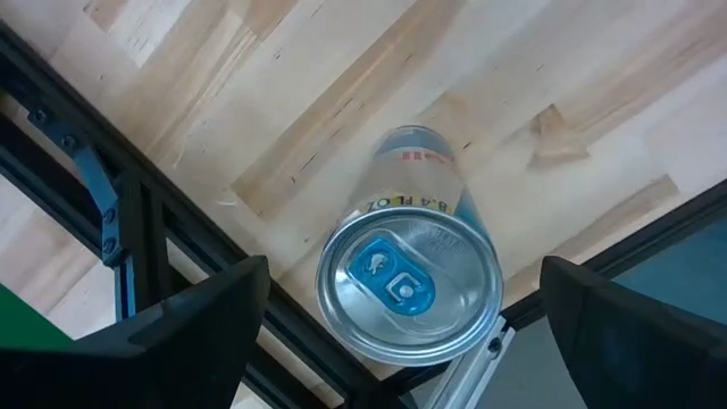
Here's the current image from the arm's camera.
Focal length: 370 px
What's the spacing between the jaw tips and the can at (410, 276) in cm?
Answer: 1.4 cm
